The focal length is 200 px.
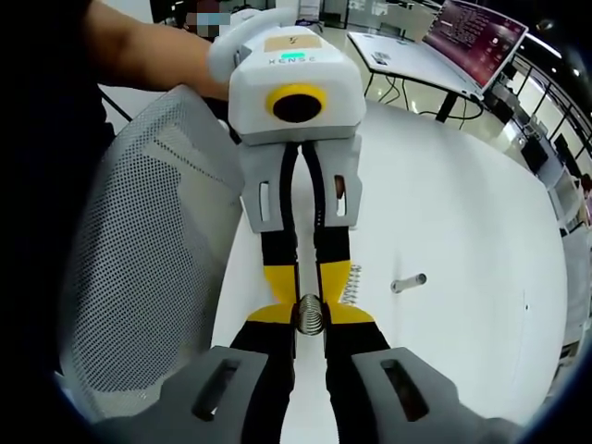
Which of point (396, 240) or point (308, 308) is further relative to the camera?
point (396, 240)

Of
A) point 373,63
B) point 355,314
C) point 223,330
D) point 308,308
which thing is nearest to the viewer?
point 355,314

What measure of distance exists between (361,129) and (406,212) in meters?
0.19

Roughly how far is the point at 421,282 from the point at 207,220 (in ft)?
0.86

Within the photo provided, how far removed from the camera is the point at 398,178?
28.8cm

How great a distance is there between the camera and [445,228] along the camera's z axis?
9.75 inches

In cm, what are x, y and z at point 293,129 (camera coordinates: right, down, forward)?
(-0.6, -5.0, 10.2)

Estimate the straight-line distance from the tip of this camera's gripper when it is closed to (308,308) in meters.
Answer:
0.01

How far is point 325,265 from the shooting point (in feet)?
0.40

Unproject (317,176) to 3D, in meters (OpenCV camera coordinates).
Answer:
(0.009, -0.027, 0.128)

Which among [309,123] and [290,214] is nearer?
[309,123]

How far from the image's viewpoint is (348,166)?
0.405 feet

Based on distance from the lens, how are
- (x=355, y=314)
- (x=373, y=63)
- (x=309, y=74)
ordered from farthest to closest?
(x=373, y=63) > (x=355, y=314) > (x=309, y=74)

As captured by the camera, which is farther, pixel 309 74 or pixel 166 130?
pixel 166 130

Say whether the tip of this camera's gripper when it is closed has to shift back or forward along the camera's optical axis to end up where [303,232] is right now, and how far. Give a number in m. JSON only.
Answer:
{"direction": "forward", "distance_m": 0.118}

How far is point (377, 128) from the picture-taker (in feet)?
1.14

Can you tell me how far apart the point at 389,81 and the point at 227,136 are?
28.41 inches

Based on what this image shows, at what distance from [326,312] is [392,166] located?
0.28 m

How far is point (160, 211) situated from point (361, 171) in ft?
0.92

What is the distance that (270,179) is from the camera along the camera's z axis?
0.405 ft

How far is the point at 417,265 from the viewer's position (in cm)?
22.2

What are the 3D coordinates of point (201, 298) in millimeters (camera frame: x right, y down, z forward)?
(-134, 106, 216)

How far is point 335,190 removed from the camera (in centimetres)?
12.4

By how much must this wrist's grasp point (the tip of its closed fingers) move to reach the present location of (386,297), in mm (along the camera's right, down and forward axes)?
(94, 33, 80)

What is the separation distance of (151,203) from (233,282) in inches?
5.13

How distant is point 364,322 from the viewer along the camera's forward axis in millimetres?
77

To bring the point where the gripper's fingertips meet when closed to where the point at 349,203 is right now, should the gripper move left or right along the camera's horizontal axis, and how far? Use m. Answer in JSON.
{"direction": "right", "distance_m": 0.025}
